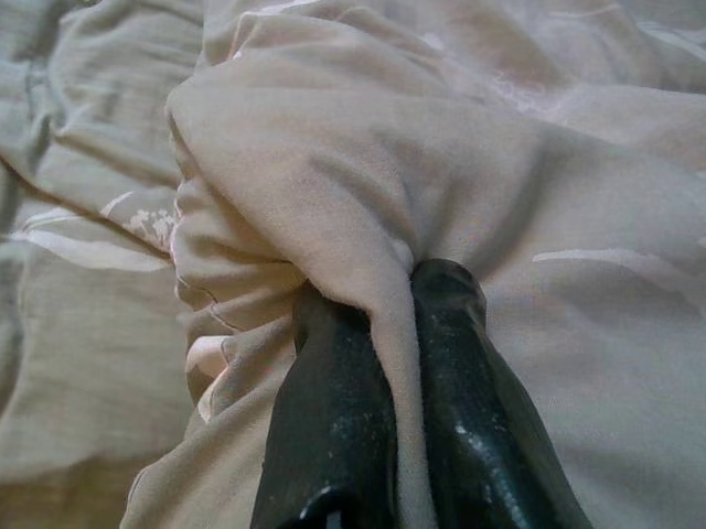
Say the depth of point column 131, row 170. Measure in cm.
Point column 131, row 170 sits about 28.6 cm away.
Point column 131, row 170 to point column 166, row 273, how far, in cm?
It's about 7.6 cm.
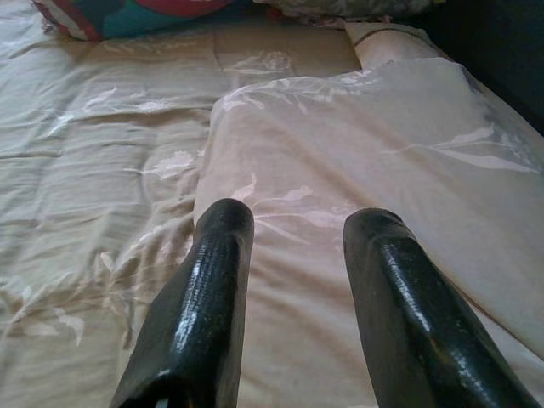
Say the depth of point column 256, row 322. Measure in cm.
Point column 256, row 322 sits about 25.2 cm away.
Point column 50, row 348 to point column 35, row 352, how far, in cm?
It's about 1.4 cm.
